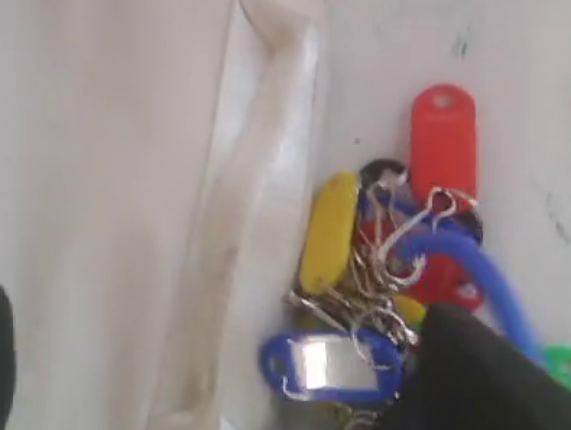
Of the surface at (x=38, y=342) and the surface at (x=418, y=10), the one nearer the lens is the surface at (x=38, y=342).
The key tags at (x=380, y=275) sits 23 cm from the camera.
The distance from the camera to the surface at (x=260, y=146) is 24 cm.
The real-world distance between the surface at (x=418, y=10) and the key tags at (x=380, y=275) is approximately 11 cm.
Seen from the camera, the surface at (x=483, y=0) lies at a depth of 26 cm.
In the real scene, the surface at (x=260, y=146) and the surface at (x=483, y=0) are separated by 10 cm, point to point.
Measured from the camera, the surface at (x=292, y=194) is 24 cm away.
